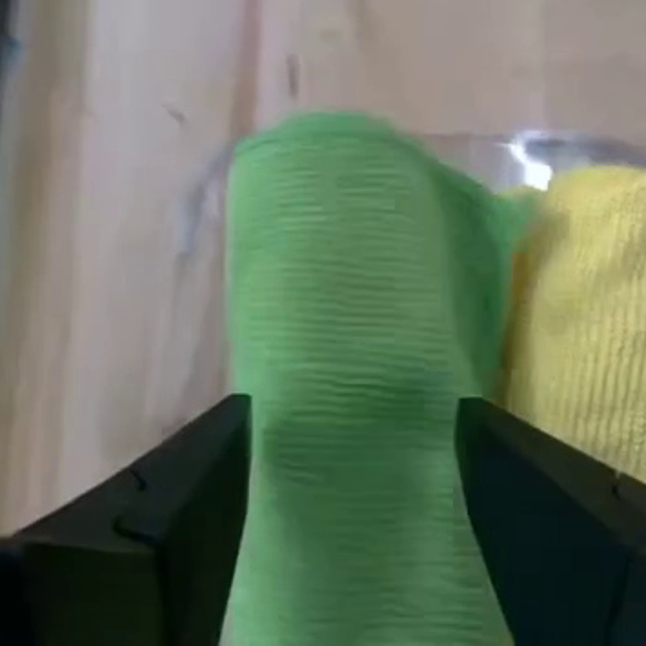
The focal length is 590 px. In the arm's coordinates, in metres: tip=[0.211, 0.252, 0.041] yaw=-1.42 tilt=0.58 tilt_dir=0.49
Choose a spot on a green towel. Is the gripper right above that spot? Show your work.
Green towel: at (352, 355)
Going straight down, the gripper lands at: (367, 427)
Error right in the image ≈ -0.002 m
Error up in the image ≈ 0.013 m
Image right, in the arm's axes = (cos(yaw), sin(yaw)) = (cos(-1.42), sin(-1.42)) = (0.150, -0.989)
Image up, in the arm's axes = (-sin(yaw), cos(yaw)) = (0.989, 0.150)
Move = error right * image right + error up * image up = -0.002 * (0.150, -0.989) + 0.013 * (0.989, 0.150) = (0.013, 0.004) m
New position = tip + move = (0.211, 0.252) + (0.013, 0.004) = (0.224, 0.256) m
Length of the move = sqrt(0.013^2 + 0.004^2) = 0.014 m
Lined up (within 0.02 m)? 0.014 < 0.02, so yes
